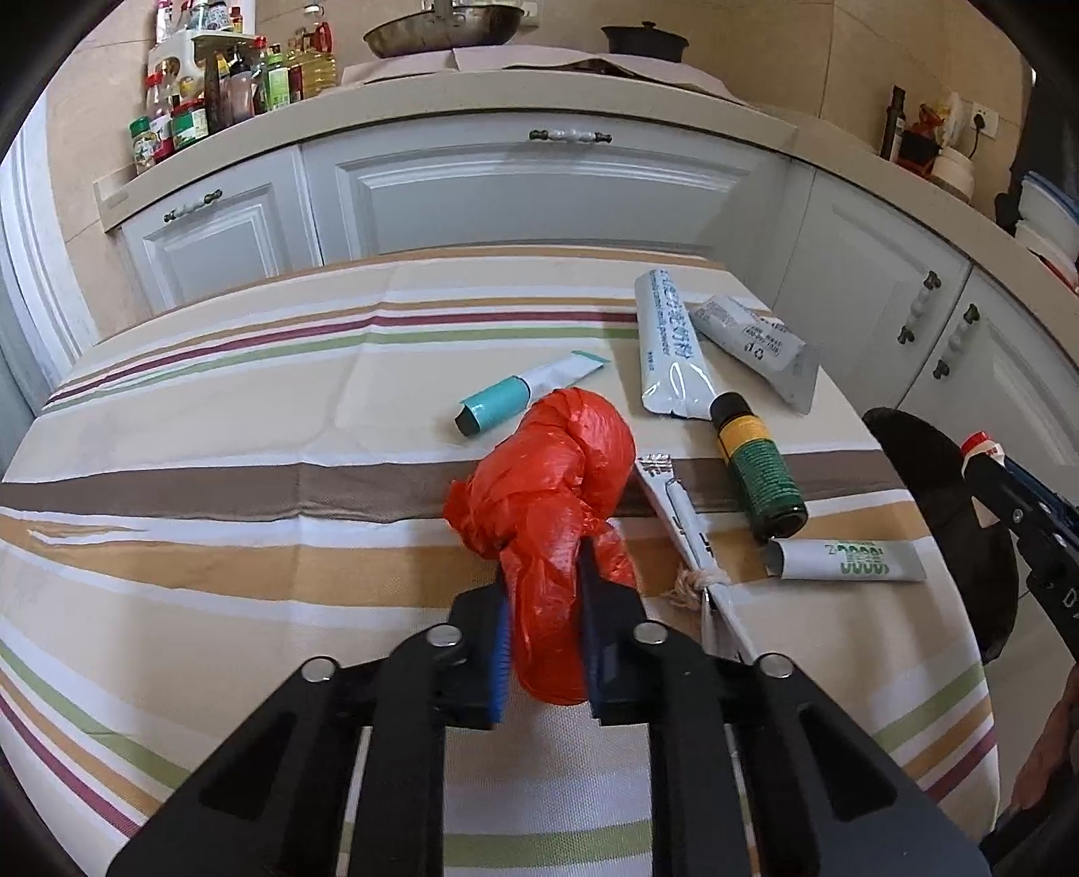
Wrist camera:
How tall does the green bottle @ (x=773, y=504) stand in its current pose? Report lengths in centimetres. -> 2.2
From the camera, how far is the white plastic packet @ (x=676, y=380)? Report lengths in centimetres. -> 19.5
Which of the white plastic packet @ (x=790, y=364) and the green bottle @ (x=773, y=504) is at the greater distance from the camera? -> white plastic packet
